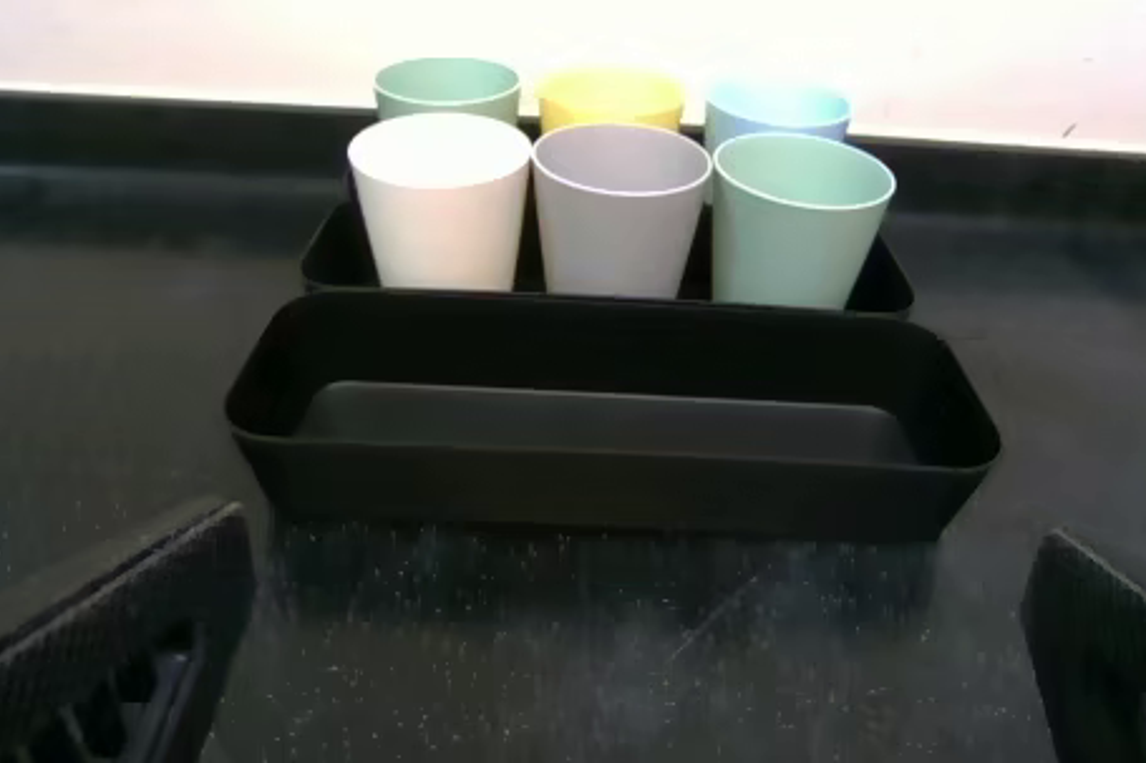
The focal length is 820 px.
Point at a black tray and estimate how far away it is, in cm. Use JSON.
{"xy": [504, 409], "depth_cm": 33.1}
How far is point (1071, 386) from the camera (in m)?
0.372
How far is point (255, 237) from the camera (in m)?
0.441
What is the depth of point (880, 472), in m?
0.258
